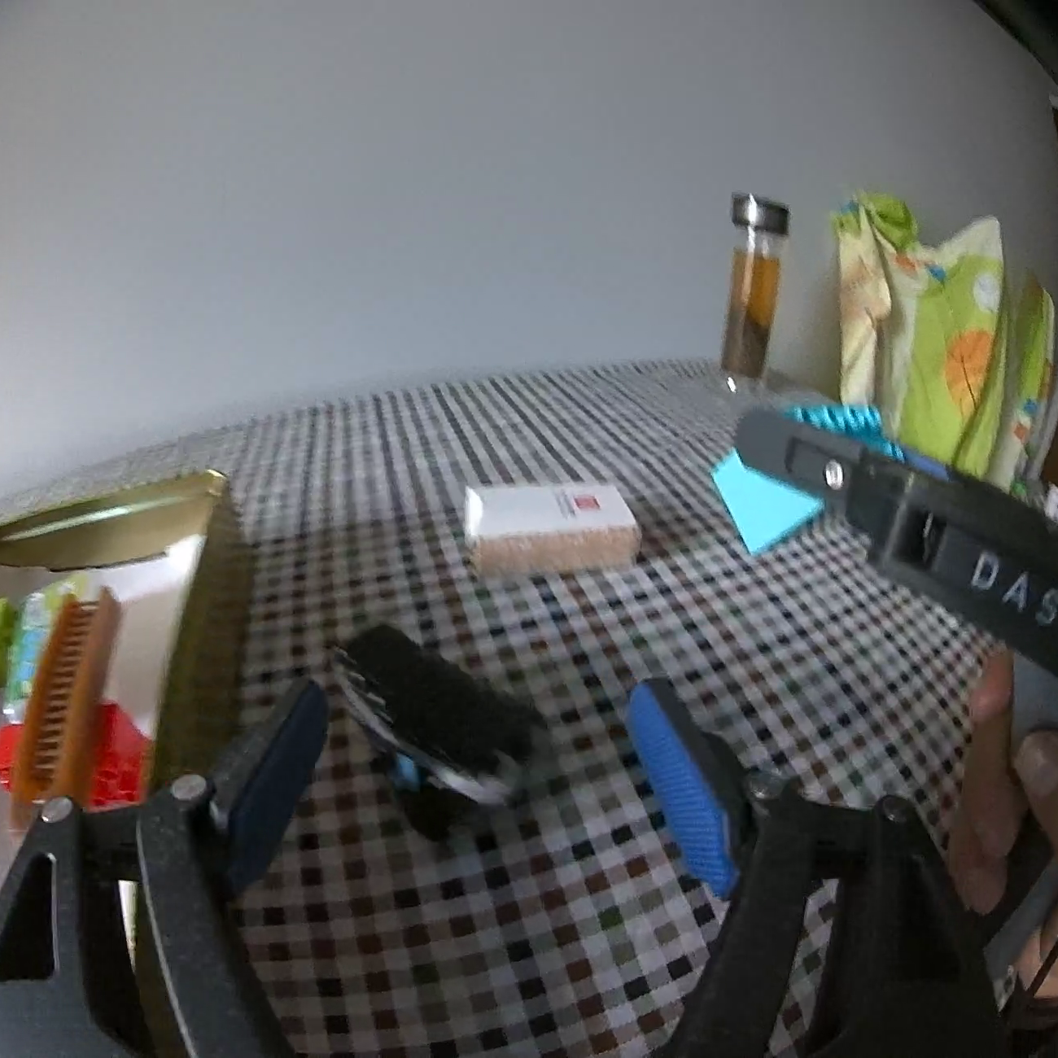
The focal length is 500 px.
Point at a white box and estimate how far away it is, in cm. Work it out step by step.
Pixel: (553, 526)
Endpoints: (465, 532), (638, 525)
Size in pixels = √((638 - 465)² + (532 - 525)²) = 173 px
True size ≈ 8.0 cm
Distance from the camera = focal length · true size / size in pixels = 500 · 8.0 / 173 = 23.1 cm
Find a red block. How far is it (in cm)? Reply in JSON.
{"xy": [117, 754], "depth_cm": 11.5}
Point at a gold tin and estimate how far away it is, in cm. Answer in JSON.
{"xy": [211, 562], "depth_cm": 17.5}
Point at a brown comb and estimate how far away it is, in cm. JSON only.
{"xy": [64, 701], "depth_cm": 10.9}
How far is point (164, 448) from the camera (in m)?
0.369
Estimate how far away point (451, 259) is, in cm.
38.7
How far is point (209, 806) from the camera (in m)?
0.065
